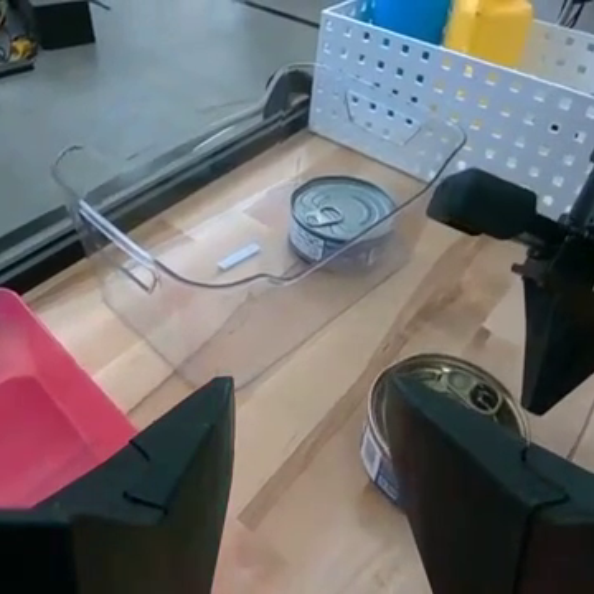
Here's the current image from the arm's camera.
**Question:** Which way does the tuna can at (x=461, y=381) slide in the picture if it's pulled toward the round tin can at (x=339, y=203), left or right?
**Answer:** left

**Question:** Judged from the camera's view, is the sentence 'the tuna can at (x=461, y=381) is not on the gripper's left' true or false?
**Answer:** true

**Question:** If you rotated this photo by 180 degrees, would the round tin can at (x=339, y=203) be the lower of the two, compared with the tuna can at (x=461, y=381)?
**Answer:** yes

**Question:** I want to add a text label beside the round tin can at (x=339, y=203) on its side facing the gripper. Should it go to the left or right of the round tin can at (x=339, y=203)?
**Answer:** left

